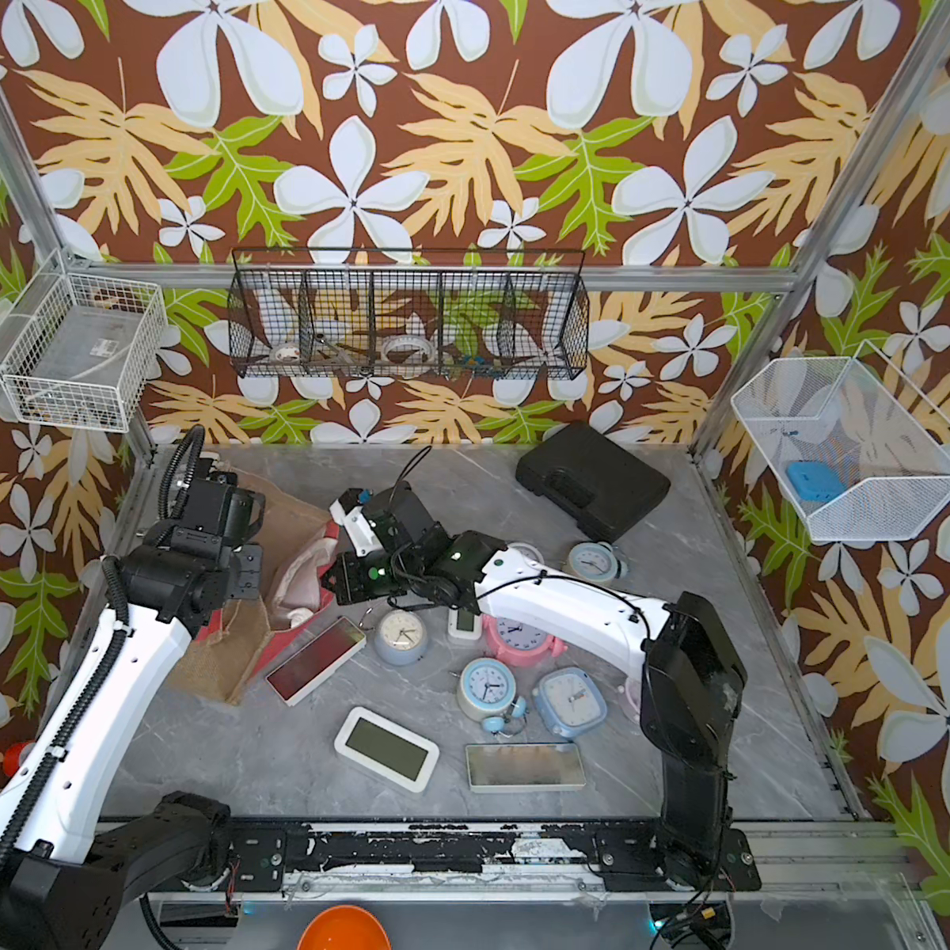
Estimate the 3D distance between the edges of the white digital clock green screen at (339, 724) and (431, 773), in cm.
14.2
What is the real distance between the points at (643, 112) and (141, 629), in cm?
88.7
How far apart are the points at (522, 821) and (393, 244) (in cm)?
87.7
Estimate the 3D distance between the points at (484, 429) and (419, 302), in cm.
35.9
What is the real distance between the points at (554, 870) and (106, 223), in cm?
113.2
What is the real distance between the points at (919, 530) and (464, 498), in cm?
66.8
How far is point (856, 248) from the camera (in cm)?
85.2
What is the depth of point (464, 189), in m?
0.85
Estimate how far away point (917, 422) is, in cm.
73.3
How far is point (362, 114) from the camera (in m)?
0.78
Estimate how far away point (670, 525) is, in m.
1.11
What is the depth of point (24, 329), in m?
0.81
